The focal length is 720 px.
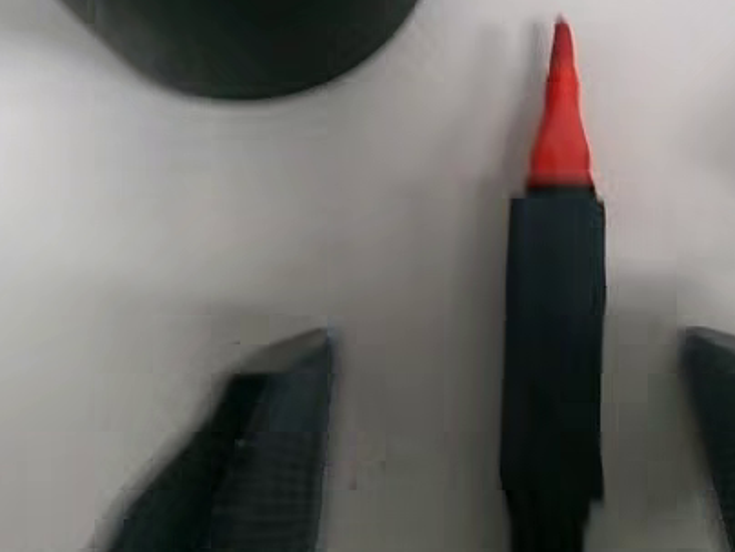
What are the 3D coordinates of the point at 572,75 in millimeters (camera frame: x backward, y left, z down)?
(-105, -30, -30)

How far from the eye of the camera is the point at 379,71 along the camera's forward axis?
0.117 m

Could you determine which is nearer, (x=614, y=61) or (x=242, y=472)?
(x=242, y=472)

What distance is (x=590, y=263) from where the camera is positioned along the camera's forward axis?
0.309 feet

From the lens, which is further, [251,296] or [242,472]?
[251,296]

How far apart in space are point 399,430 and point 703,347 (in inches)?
1.68

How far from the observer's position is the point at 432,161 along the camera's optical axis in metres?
0.111

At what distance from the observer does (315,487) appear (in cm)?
9.5

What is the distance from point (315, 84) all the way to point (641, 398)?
0.068 meters

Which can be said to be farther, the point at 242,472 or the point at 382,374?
the point at 382,374

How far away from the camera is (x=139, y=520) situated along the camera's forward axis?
66 millimetres

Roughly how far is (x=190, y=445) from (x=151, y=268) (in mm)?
45

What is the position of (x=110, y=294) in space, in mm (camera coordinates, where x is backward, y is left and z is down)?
(-112, 38, 3)

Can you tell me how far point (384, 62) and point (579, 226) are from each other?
0.142ft

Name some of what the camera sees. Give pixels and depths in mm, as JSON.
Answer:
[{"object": "red marker", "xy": [555, 339], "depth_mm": 92}]

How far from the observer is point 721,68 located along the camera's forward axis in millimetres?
108

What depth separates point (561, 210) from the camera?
96 millimetres

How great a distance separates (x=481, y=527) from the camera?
0.095 meters
